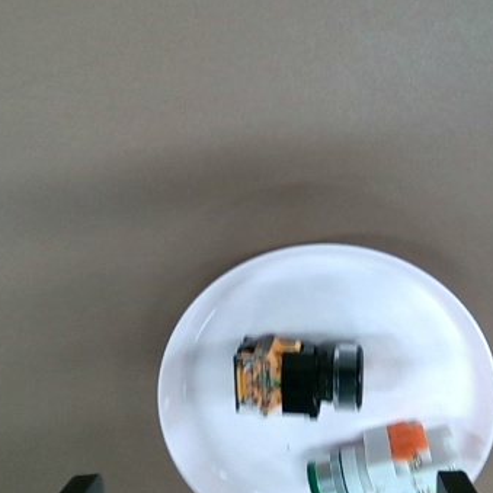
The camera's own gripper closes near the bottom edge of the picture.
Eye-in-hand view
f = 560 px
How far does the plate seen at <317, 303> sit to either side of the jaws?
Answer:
Probably 1.8cm to the right.
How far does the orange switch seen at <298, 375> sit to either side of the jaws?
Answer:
Probably 0.8cm to the right.
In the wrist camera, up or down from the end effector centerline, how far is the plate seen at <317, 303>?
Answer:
Jog 2.9cm up.
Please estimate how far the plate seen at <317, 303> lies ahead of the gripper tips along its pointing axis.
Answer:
The plate seen at <317, 303>: 14.5cm.
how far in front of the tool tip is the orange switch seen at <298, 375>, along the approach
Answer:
That'd be 12.4cm.
